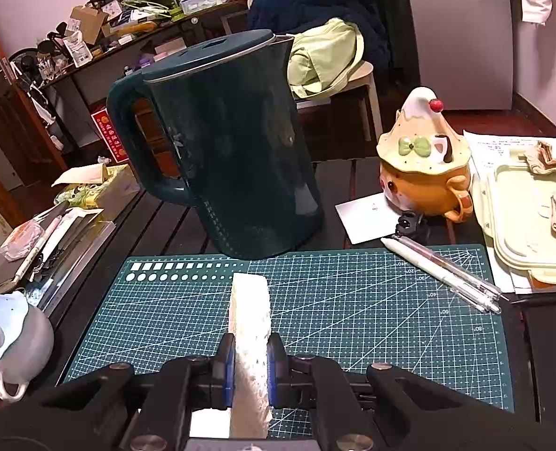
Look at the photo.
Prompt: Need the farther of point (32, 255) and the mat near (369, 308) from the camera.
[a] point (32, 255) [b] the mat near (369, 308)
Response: [a] point (32, 255)

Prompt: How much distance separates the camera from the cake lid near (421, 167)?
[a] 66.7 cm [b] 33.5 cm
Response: [b] 33.5 cm

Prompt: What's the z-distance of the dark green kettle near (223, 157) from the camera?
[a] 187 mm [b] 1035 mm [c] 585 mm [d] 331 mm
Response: [d] 331 mm

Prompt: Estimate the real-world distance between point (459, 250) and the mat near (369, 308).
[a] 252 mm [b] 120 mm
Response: [b] 120 mm

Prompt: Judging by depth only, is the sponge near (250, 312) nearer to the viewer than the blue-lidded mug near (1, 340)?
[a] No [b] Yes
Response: [b] Yes

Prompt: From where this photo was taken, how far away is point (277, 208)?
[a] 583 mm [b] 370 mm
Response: [b] 370 mm

